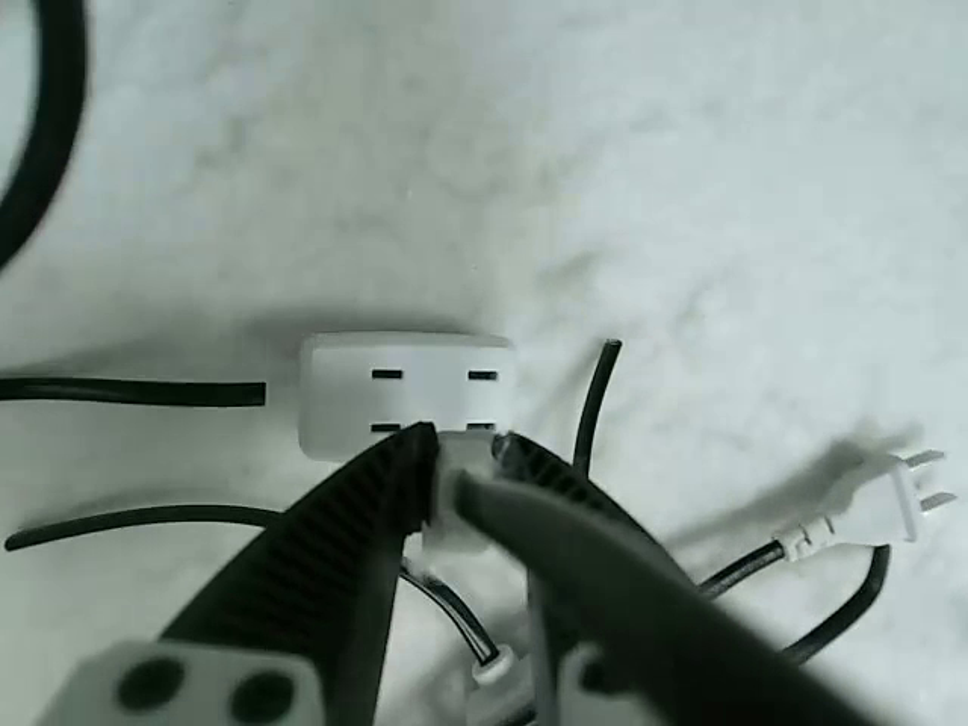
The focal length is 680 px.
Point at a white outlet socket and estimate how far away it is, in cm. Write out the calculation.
Pixel: (406, 395)
Edges: (300, 396), (511, 396)
Apparent size = 511 − 300 = 211 px
True size ≈ 4.9 cm
Depth = focal length × true size / apparent size = 680 × 4.9 / 211 = 15.8 cm
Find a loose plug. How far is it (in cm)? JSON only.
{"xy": [884, 499], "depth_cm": 17.6}
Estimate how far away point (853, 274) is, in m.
0.18
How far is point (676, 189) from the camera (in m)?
0.18
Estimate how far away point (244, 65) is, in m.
0.16
